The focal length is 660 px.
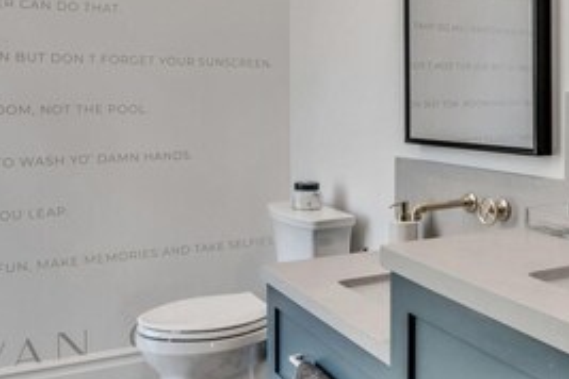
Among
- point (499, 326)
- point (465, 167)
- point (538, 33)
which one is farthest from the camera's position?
point (465, 167)

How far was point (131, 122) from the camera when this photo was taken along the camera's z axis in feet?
8.79

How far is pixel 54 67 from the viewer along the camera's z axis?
2.54m

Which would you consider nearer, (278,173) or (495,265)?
(495,265)

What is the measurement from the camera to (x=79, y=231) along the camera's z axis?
267 cm

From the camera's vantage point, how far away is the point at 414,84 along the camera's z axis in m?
2.04

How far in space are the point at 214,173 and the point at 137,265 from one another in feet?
1.57

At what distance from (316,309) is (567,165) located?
69cm

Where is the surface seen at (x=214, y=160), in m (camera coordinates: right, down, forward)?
(-0.29, -0.13, 2.83)

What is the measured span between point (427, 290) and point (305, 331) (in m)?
0.58

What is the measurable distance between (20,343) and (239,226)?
0.94 meters

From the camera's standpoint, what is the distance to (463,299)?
107cm

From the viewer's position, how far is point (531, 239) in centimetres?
139

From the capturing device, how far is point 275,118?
289 cm

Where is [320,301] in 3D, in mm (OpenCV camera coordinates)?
(90, 257, 1595)

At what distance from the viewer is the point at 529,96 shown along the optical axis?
63.2 inches

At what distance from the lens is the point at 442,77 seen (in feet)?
6.32

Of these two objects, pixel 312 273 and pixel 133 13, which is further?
pixel 133 13

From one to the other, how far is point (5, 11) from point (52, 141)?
0.52 m

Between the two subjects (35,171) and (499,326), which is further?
(35,171)

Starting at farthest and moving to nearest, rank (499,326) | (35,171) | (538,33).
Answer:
(35,171) → (538,33) → (499,326)

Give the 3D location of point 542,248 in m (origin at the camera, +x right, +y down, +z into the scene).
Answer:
(0.52, 0.11, 1.31)

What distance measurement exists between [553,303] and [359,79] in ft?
5.06
